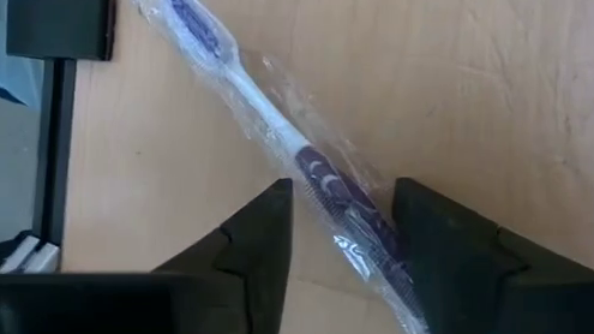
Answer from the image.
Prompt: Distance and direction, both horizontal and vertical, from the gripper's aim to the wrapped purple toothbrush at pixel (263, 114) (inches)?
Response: 0.9 inches to the left, then 0.9 inches up

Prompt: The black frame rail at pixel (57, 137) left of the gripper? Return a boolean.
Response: true

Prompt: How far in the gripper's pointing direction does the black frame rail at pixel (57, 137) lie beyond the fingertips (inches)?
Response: 1.1 inches

